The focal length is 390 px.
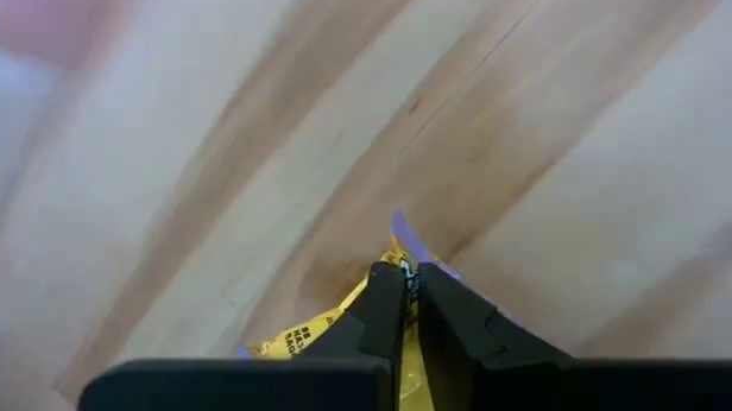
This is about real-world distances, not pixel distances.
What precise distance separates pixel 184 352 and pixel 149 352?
1.7 centimetres

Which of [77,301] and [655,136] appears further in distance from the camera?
[77,301]

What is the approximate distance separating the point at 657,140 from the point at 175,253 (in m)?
0.16

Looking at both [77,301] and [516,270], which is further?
[77,301]

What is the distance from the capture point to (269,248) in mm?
135

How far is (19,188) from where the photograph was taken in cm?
15.2

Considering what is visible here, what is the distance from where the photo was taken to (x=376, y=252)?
12.8cm

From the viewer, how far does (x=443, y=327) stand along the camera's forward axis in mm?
73

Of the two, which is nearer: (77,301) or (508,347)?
(508,347)

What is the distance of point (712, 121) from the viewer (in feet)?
0.33

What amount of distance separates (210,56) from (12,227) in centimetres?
11.4

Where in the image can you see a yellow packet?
(302, 340)

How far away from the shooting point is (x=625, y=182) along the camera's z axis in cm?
10.8

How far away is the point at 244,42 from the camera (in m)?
0.12

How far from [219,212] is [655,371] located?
5.09 inches

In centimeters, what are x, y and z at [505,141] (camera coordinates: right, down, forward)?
(4.1, -1.9, 11.2)

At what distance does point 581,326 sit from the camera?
0.390 ft

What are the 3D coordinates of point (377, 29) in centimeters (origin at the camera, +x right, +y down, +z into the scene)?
(0.3, -5.2, 11.3)
